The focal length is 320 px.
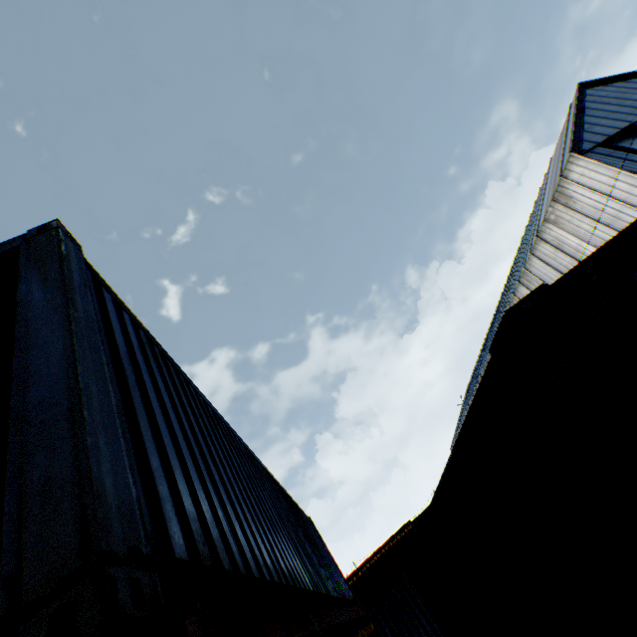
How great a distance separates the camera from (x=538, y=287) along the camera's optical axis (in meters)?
1.35

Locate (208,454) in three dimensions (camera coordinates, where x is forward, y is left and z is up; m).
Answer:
(3.12, 1.08, -1.33)

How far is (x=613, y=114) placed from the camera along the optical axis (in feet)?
71.2

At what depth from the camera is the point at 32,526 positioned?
3.44 ft

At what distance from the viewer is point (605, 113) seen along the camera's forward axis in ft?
72.1

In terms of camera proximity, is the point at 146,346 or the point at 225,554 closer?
the point at 225,554

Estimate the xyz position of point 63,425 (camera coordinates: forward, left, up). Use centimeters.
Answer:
(130, 104, -44)

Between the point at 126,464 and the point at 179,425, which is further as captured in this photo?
the point at 179,425

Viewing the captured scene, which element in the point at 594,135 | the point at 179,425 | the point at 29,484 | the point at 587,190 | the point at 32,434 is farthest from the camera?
the point at 594,135

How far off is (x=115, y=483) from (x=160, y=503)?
0.49 meters

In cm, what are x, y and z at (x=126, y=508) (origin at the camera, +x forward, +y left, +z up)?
(121, 73, -72)

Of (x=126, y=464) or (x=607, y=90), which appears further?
(x=607, y=90)

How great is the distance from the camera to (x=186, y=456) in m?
2.45

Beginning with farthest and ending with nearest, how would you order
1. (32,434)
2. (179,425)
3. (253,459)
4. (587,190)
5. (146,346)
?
(587,190)
(253,459)
(146,346)
(179,425)
(32,434)

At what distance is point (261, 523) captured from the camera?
3596mm

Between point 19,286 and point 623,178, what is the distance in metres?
24.1

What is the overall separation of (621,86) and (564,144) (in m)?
9.09

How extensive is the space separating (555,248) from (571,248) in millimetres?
1052

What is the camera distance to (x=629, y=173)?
1623cm

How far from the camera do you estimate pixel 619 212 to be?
17.4 meters

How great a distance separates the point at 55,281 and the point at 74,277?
0.54 ft

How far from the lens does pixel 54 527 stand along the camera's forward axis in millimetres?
1037

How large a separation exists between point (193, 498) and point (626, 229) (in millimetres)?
2972
